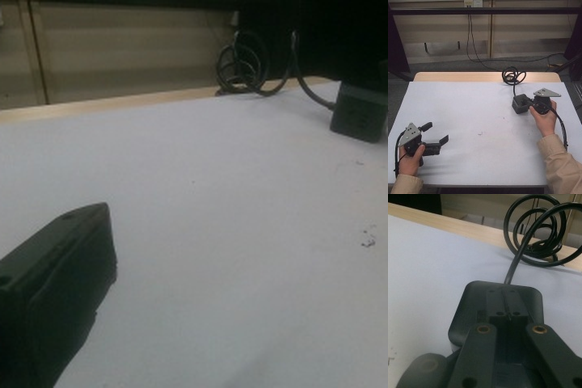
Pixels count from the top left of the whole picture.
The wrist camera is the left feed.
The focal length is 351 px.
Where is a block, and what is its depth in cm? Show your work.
Position in the image: (362, 114)
Edge pixels: (356, 137), (368, 90)
Size in pixels = sqrt((368 - 356)**2 + (137 - 90)**2) = 49 px
Physical size ~ 5.3 cm
Depth = focal length * physical size / size in pixels = 351 * 5.3 / 49 = 38.0 cm
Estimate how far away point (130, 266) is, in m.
0.20
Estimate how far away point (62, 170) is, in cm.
27.8
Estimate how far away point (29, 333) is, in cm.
6.0
